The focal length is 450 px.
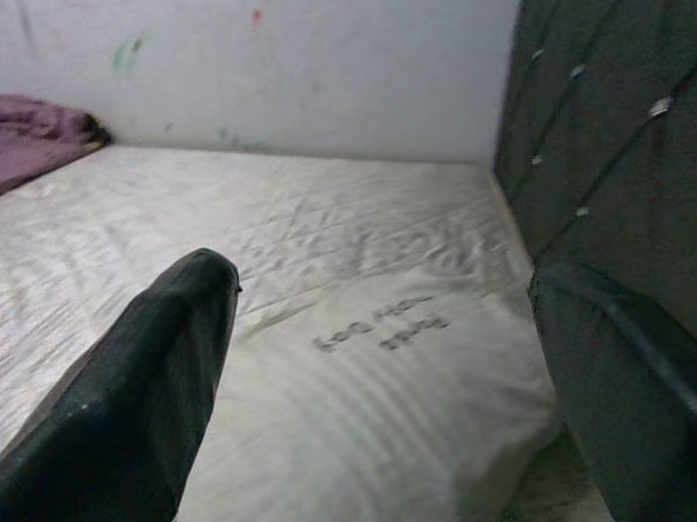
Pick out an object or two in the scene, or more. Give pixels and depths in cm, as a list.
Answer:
- pillow (384, 418): 36.7 cm

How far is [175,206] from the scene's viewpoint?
1.072 meters

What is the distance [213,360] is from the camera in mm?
86

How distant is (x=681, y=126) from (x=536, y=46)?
1.910 ft

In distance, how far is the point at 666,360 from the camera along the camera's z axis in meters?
0.062

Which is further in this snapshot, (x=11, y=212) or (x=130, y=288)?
(x=11, y=212)

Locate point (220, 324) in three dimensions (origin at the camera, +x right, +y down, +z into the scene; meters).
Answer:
(-0.025, 0.013, 0.089)

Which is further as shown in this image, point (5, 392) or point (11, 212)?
point (11, 212)

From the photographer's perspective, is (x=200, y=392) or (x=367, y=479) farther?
(x=367, y=479)

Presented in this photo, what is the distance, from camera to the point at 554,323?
92 mm

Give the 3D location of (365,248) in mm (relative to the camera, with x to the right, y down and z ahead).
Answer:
(35, -26, 905)

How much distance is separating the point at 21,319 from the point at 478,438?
71.6 centimetres

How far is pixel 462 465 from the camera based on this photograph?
36.3 centimetres

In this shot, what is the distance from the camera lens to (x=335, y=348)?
0.429 meters

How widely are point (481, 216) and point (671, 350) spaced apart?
0.994 meters

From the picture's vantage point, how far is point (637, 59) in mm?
504

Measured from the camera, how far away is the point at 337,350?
42.5cm

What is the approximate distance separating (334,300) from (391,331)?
10.3cm
